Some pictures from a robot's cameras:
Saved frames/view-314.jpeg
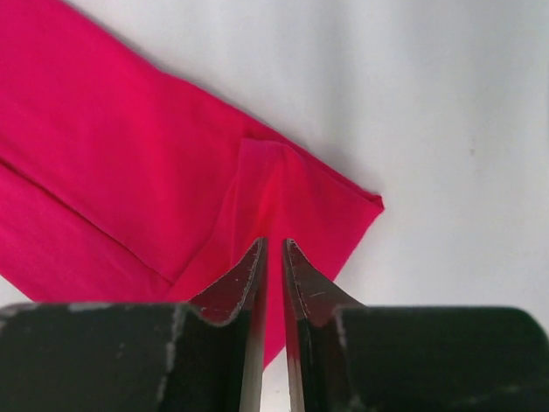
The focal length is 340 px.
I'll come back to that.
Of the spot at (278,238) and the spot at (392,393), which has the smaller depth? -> spot at (392,393)
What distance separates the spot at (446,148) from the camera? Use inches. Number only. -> 6.8
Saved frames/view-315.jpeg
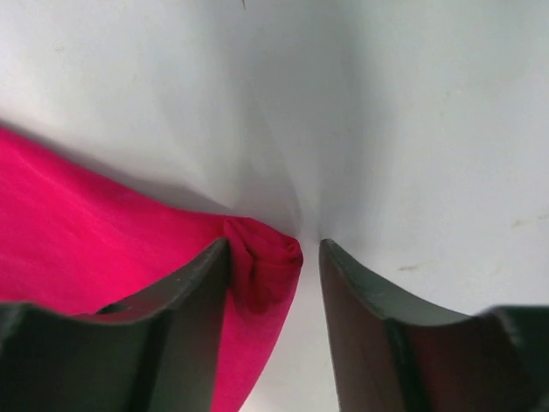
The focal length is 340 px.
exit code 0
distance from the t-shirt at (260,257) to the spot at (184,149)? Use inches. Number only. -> 2.3
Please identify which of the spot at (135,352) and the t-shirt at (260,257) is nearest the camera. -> spot at (135,352)
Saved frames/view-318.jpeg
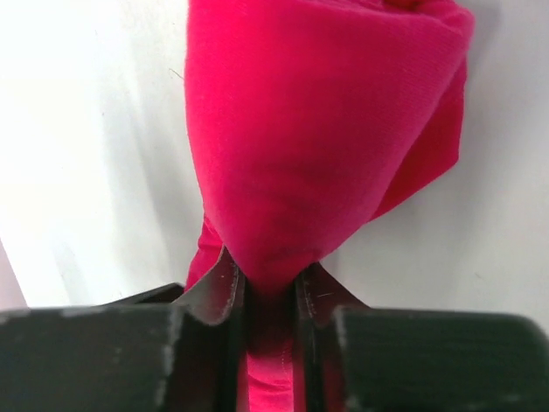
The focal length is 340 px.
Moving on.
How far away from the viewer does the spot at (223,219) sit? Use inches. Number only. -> 4.0
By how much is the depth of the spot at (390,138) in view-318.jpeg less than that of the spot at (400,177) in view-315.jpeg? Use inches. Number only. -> 1.7
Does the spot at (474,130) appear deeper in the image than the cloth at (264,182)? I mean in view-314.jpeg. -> no
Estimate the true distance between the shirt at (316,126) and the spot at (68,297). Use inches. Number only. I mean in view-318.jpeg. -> 17.8
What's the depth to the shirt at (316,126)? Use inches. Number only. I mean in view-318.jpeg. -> 3.4
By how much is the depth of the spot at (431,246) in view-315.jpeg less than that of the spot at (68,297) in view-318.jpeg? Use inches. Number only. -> 11.0
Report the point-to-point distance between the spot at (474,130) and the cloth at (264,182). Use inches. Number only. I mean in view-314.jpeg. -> 4.5
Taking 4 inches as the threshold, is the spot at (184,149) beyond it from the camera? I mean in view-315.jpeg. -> yes
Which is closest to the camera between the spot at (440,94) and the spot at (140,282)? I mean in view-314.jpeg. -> spot at (440,94)
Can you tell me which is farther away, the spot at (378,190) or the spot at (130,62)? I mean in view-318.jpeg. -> spot at (130,62)
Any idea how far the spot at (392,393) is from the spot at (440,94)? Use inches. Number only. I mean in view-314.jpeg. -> 6.8
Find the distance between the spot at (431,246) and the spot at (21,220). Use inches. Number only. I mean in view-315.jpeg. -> 8.3
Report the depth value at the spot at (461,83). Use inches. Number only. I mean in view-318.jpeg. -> 3.9
